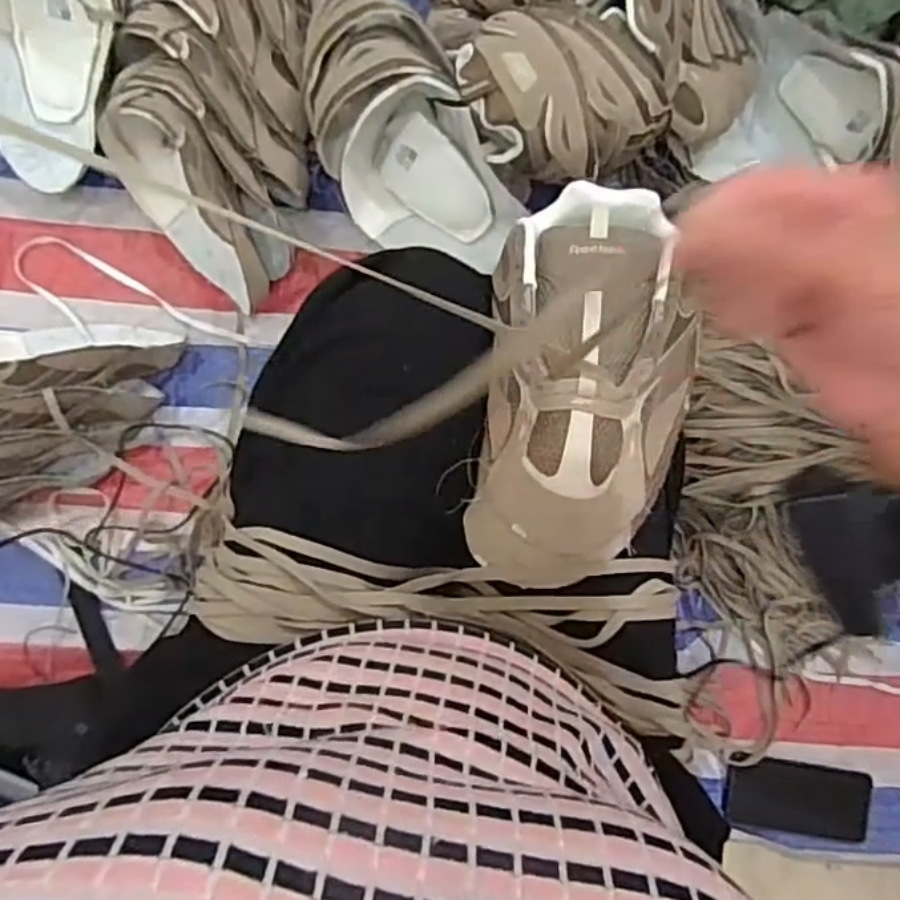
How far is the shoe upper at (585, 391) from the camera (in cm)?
46.6
